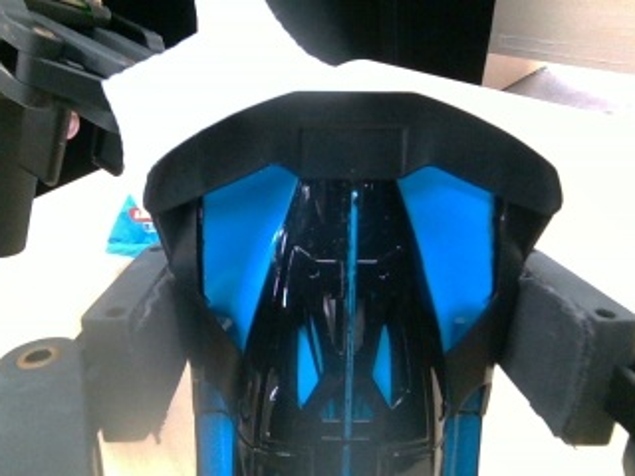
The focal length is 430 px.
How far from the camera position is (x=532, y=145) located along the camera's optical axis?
38.8 centimetres

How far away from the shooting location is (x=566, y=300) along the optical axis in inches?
2.73

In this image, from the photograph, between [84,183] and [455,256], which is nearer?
[455,256]

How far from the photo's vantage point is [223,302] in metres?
0.071

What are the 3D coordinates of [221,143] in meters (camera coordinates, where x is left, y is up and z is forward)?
(0.014, 0.014, 0.064)

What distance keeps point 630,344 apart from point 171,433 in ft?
0.741

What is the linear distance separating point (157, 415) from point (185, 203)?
3.4 cm

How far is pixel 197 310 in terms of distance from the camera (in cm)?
7.1

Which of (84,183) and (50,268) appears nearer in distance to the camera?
(50,268)

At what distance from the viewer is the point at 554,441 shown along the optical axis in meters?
0.199

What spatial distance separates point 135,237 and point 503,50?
161.4 centimetres

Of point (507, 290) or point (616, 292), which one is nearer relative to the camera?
point (507, 290)

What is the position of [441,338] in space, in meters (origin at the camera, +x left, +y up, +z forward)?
(-0.021, -0.017, 0.075)

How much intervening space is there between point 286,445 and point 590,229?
295 mm

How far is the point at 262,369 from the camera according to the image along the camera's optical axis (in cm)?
7.4

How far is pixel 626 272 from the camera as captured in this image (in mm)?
266

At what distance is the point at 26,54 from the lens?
10.9cm
